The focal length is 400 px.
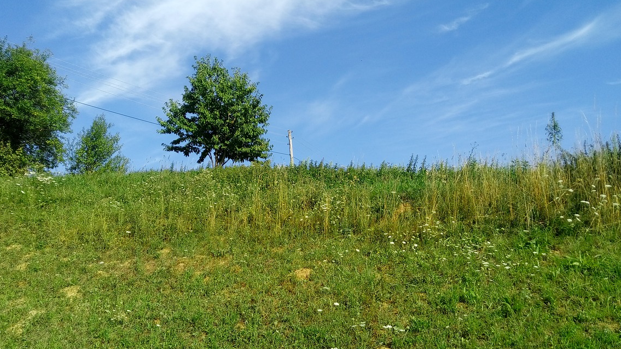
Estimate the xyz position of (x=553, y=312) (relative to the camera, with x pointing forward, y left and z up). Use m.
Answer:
(4.77, -2.89, -1.63)

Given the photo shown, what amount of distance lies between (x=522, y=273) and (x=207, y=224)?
583 cm

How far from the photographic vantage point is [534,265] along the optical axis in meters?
5.85

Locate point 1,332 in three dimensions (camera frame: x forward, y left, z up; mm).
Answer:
(5005, 3989, -2034)

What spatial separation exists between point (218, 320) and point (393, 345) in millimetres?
2201

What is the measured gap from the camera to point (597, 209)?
7025mm

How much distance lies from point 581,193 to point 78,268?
9220 millimetres

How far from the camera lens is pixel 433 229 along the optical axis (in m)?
7.46

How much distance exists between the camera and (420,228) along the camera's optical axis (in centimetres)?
752

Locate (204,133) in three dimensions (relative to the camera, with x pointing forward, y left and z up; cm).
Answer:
(2460, 664, 252)

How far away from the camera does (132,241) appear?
25.4 feet

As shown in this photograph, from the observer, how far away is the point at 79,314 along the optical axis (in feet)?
17.5

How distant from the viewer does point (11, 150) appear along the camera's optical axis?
17.9 m

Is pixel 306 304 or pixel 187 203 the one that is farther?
pixel 187 203

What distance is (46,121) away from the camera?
28845mm

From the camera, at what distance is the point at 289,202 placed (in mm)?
8761

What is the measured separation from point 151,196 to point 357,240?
18.8 feet

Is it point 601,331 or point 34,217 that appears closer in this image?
point 601,331

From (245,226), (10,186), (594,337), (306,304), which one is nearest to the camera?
(594,337)

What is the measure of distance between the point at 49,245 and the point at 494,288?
7.86 metres

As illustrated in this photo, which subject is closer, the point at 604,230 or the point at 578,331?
the point at 578,331

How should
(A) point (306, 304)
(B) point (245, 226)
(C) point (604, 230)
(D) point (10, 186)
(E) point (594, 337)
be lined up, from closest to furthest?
(E) point (594, 337), (A) point (306, 304), (C) point (604, 230), (B) point (245, 226), (D) point (10, 186)

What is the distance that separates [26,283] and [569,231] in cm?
901
